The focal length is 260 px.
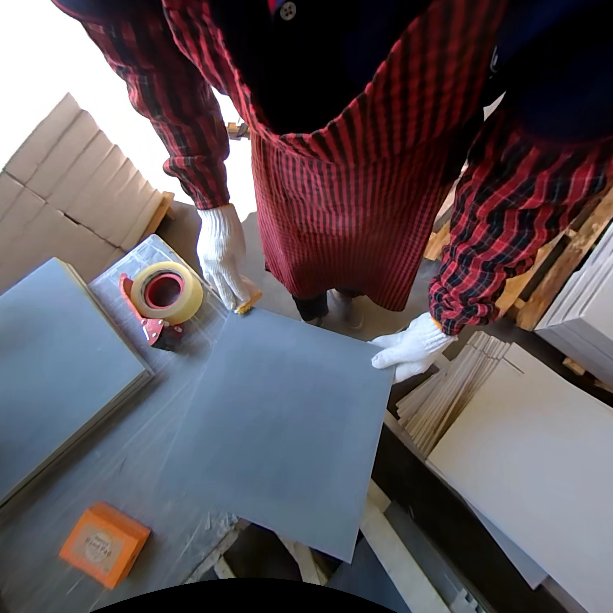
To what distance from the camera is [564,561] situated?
1.608ft

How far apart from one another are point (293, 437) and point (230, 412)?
0.111 m

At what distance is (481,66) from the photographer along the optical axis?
0.539ft

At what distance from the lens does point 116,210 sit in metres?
1.041

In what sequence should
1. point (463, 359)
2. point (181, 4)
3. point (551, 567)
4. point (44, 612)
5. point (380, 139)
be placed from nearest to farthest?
point (181, 4) → point (380, 139) → point (44, 612) → point (551, 567) → point (463, 359)

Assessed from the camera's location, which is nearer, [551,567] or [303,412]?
[303,412]

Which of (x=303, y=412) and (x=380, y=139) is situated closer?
(x=380, y=139)

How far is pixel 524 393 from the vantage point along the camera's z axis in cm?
62.9

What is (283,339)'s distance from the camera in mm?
466

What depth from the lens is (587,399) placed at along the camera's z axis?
61.4 cm

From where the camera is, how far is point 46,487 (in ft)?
1.373

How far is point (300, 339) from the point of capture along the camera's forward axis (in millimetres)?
466

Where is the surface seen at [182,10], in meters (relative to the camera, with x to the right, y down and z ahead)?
(-0.073, -0.174, 0.153)

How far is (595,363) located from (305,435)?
102.1 cm

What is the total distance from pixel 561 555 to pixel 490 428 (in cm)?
22.6

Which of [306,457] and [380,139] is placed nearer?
[380,139]

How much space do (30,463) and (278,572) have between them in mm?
761

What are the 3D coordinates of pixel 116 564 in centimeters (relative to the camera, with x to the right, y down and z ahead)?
(-26.1, 35.5, 35.9)

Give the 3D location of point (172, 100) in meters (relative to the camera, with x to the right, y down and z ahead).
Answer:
(-0.154, -0.237, 0.300)

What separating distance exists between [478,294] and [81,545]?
2.044 feet

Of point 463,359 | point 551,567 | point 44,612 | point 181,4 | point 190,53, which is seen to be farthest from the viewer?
point 463,359

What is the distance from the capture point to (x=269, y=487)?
0.387m

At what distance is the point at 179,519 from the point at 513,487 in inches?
25.67
